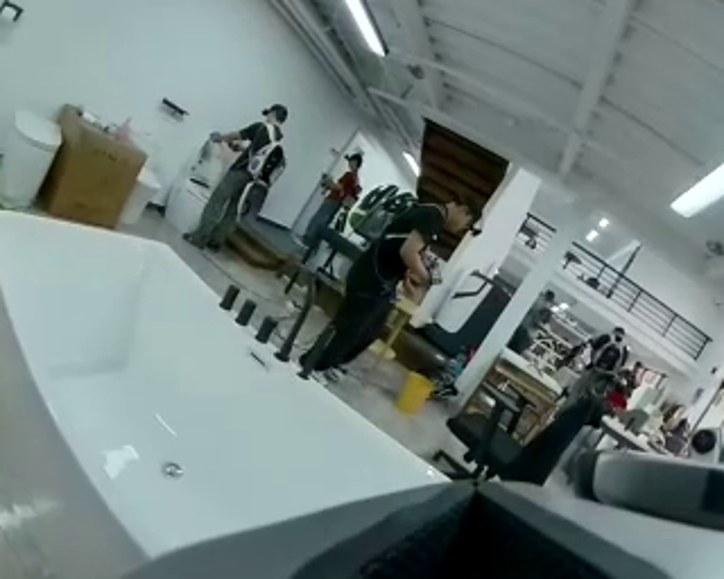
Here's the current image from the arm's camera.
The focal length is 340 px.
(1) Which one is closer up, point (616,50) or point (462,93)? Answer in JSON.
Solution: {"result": "point (616,50)"}
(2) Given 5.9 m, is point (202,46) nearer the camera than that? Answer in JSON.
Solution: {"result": true}
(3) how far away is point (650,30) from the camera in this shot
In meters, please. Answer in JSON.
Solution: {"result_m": 1.13}
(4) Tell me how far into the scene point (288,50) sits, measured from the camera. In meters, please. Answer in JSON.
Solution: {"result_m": 3.54}
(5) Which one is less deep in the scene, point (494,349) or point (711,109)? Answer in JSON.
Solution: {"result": "point (711,109)"}
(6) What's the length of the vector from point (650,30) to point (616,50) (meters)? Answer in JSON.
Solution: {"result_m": 0.30}
